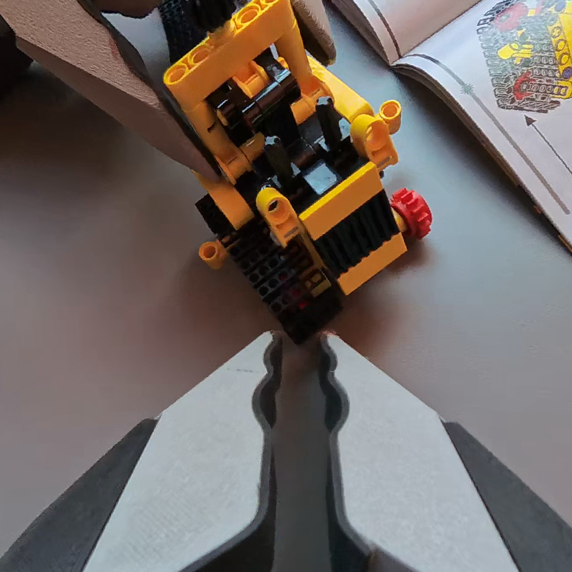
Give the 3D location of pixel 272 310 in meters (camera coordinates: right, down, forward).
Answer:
(-0.005, 0.010, 0.149)

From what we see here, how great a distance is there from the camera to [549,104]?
0.158 metres

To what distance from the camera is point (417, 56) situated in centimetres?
19.0

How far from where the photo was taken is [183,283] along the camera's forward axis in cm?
19.5

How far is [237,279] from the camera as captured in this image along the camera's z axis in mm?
186

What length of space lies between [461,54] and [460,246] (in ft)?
0.226

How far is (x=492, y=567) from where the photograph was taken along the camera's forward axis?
5.7 cm

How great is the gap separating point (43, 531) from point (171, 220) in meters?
0.163

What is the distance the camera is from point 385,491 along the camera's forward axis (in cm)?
7.2

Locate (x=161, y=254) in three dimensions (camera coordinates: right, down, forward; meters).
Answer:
(-0.056, -0.011, 0.207)

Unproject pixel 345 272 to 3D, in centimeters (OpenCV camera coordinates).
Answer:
(1.8, -0.2, 13.5)

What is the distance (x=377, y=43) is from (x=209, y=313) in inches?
5.20

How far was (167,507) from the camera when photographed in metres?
0.069

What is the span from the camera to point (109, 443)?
0.171m

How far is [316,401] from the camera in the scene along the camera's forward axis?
14.9 cm
